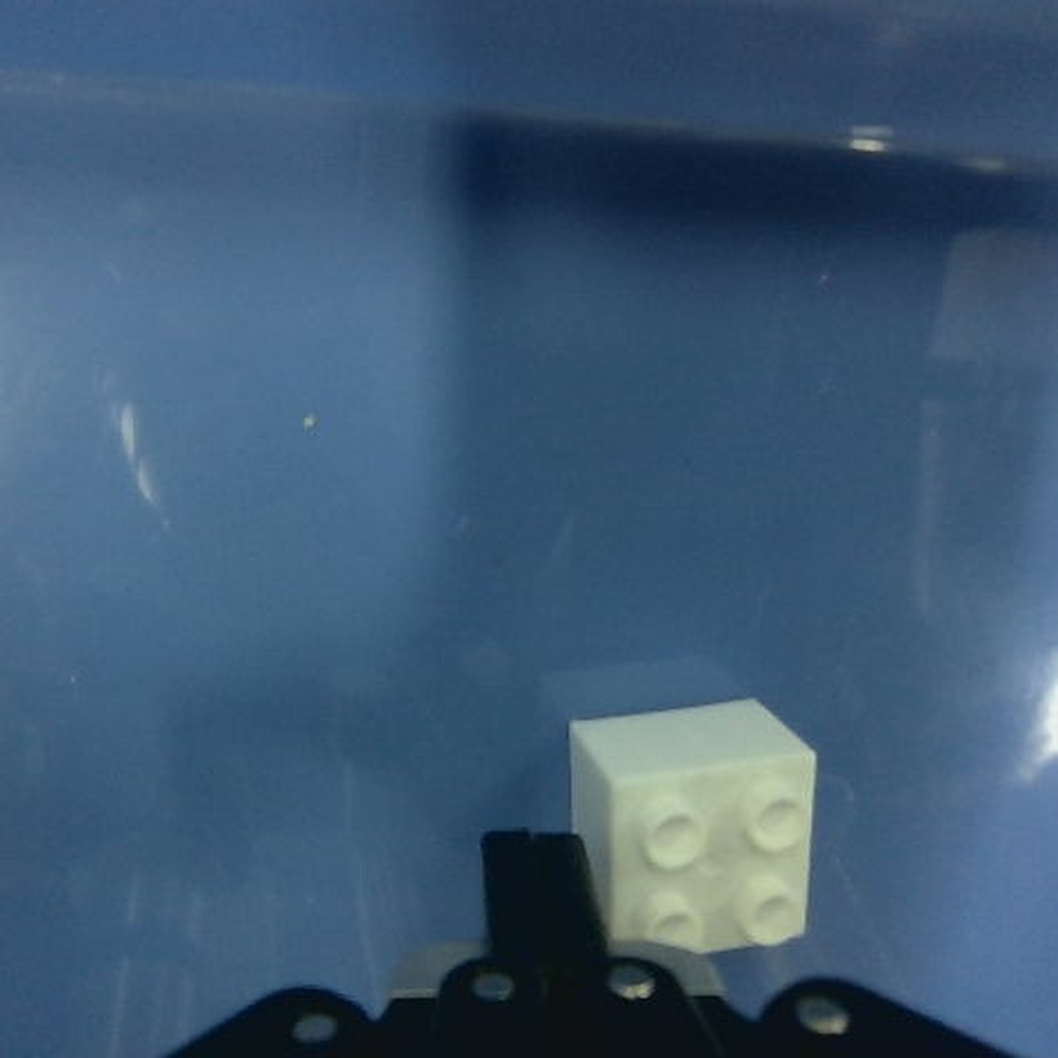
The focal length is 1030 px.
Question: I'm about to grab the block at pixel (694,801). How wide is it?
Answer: I'd put it at 34 mm.

